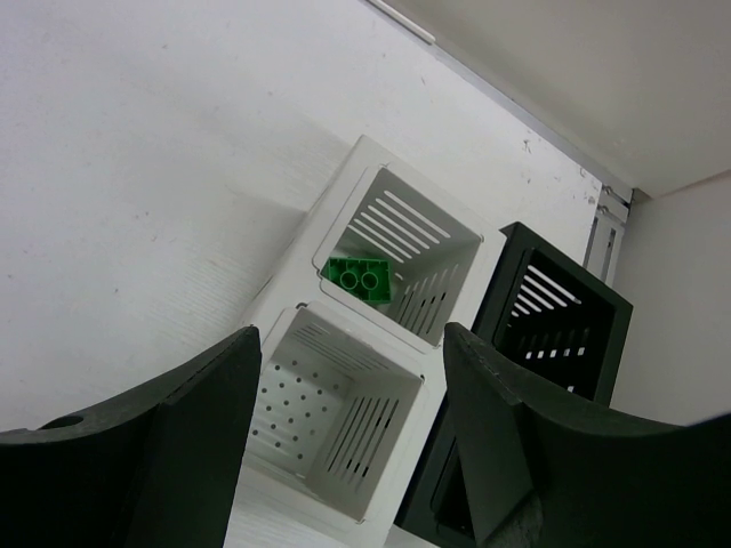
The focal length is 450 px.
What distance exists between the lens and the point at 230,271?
13.17 inches

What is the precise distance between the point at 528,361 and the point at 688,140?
321 mm

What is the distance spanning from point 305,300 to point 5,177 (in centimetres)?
23.2

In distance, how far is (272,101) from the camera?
37.7 centimetres

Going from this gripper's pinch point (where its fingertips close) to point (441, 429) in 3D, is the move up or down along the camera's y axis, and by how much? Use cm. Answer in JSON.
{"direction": "down", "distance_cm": 5.9}

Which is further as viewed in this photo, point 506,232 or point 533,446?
point 506,232

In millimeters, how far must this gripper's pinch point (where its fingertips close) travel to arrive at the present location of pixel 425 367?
95

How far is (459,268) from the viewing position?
0.889 feet

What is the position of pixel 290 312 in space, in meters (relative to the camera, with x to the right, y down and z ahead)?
(-0.036, 0.017, 0.214)

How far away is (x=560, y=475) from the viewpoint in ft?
0.197

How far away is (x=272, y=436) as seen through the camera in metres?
0.299

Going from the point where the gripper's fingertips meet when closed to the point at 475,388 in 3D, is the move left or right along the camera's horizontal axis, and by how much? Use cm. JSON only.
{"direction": "right", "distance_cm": 3.0}

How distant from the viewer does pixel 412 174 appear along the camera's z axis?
10.11 inches

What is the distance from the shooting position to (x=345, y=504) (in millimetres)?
226

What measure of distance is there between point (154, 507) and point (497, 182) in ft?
1.428

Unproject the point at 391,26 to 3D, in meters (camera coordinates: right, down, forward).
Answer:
(0.023, -0.248, 0.444)

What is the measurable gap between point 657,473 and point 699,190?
23.39 inches

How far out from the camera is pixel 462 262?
0.274m

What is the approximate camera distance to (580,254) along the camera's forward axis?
481mm

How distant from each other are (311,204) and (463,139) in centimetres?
17.9

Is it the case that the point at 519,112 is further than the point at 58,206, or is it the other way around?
the point at 519,112

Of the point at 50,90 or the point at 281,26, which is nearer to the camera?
the point at 50,90

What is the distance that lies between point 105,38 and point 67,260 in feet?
0.567

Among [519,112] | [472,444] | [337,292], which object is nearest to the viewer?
[472,444]

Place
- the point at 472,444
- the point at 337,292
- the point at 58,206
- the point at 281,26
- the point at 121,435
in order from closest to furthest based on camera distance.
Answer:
the point at 121,435 < the point at 472,444 < the point at 337,292 < the point at 58,206 < the point at 281,26

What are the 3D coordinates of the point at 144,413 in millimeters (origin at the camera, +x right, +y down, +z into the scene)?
(-39, 24, 78)

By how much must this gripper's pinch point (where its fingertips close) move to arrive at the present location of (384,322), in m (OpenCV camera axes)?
(0.014, 0.004, 0.080)
